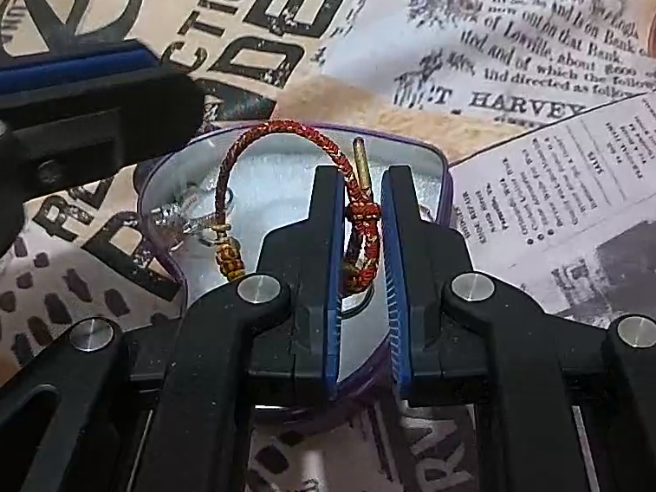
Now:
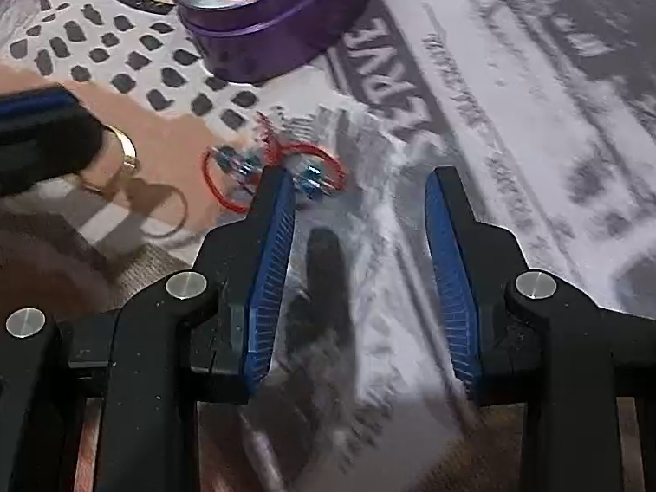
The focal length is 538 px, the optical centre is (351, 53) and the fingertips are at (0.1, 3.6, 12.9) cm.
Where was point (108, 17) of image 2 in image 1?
[98, 291]
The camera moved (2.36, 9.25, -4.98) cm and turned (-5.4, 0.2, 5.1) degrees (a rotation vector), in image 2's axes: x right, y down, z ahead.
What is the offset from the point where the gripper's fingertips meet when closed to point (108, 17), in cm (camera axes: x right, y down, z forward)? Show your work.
In image 1: (98, 291)
Lens distortion: too large to triangulate
Depth by eye: about 22.0 cm
Right of the camera: about -10.7 cm
Down from the camera: about -1.6 cm
From the fingertips = (right, down, depth) - fingertips = (-10.7, -1.6, 22.0) - (0.1, 3.6, 12.9) = (-10.8, -5.2, 9.1) cm
Would the fingertips close on that exact spot? no
